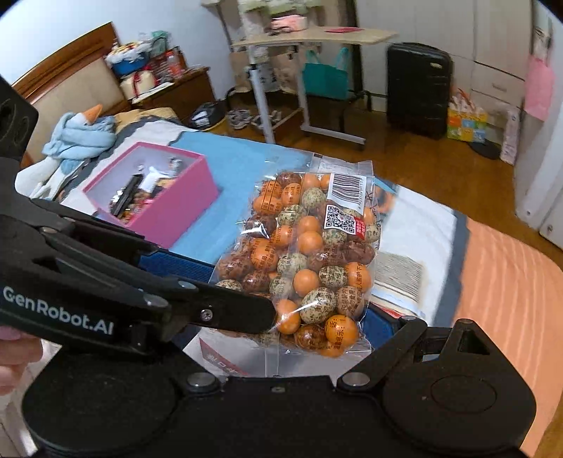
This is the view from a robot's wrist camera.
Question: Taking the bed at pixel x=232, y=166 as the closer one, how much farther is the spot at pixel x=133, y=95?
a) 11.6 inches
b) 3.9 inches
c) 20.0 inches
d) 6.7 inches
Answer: c

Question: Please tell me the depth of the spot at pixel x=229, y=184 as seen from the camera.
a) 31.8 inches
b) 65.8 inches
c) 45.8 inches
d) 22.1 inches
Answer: d

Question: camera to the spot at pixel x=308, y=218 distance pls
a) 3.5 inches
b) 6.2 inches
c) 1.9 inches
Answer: b

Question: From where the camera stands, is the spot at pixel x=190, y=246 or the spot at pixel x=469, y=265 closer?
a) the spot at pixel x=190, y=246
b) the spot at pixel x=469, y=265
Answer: b

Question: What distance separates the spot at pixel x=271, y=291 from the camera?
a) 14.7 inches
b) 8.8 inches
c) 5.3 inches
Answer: c

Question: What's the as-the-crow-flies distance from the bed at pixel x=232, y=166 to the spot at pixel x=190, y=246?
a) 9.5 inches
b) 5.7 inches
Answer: a

